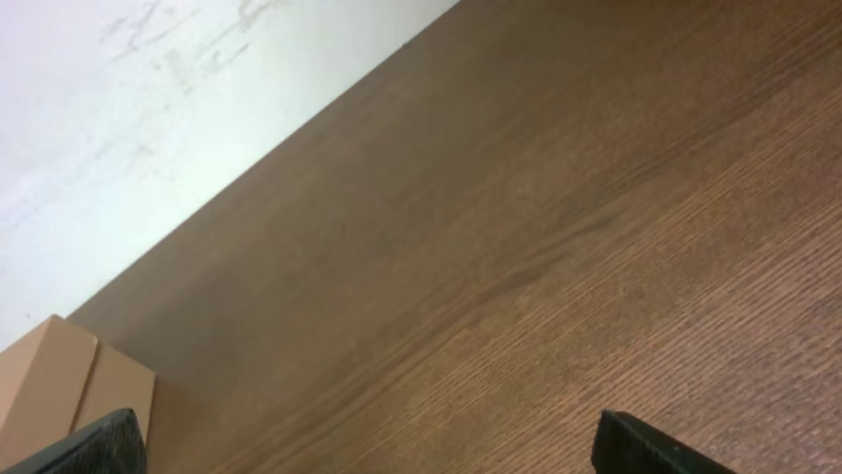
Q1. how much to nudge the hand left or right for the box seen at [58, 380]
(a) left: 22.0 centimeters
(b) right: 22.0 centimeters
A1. a

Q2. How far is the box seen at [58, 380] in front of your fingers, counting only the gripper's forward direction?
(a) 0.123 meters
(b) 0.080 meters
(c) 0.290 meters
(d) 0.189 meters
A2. d

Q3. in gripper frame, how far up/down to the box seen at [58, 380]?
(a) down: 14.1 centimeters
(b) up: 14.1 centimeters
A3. a

